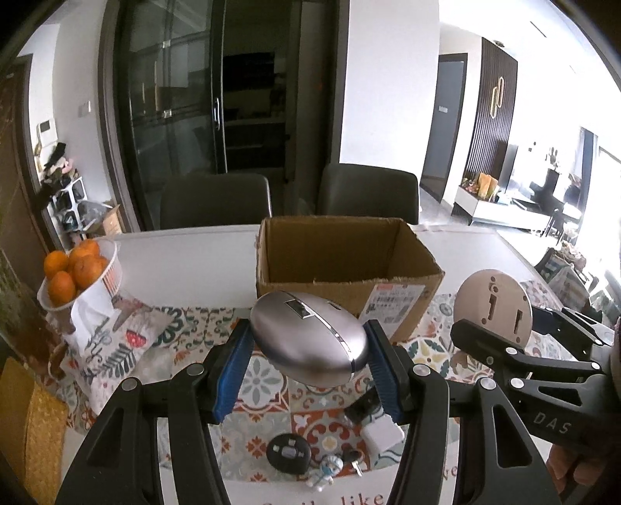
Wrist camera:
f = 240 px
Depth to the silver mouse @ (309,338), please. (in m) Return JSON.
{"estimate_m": 0.092}
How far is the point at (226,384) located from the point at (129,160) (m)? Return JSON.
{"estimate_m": 1.837}
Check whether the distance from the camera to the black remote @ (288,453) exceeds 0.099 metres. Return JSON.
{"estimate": true}
